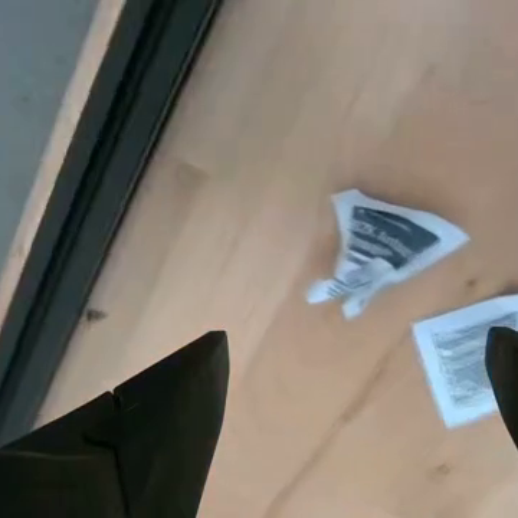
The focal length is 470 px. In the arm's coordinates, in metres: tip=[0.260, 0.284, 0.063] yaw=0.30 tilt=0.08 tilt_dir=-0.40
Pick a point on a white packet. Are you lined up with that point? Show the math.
White packet: pixel (396, 238)
Spot straight below the gripper: (330, 249)
Gap right in the picture ≈ 0.023 m
Gap up in the picture ≈ 0.006 m
Picture right, in the arm's axes = (cos(yaw), sin(yaw)) = (cos(0.30), sin(0.30)) = (0.955, 0.296)
Picture up, in the arm's axes = (-sin(yaw), cos(yaw)) = (-0.296, 0.955)
Move = gap right * picture right + gap up * picture up = 0.023 * (0.955, 0.296) + 0.006 * (-0.296, 0.955) = (0.020, 0.013) m
New position = tip + move = (0.260, 0.284) + (0.020, 0.013) = (0.280, 0.297) m
Distance to move = sqrt(0.020^2 + 0.013^2) = 0.024 m
Lined up (within 0.02 m)? 0.024 >= 0.02, so no
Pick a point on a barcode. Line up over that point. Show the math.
Barcode: pixel (459, 344)
Spot straight below the gripper: (330, 249)
Gap right in the picture ≈ 0.052 m
Gap up in the picture ≈ -0.041 m
Picture right, in the arm's axes = (cos(yaw), sin(yaw)) = (cos(0.30), sin(0.30)) = (0.955, 0.296)
Picture up, in the arm's axes = (-sin(yaw), cos(yaw)) = (-0.296, 0.955)
Move = gap right * picture right + gap up * picture up = 0.052 * (0.955, 0.296) + (-0.041) * (-0.296, 0.955) = (0.062, -0.024) m
New position = tip + move = (0.260, 0.284) + (0.062, -0.024) = (0.322, 0.260) m
Distance to move = sqrt(0.062^2 + (-0.024)^2) = 0.066 m
Lined up before the move (within 0.02 m)? 0.066 >= 0.02, so no
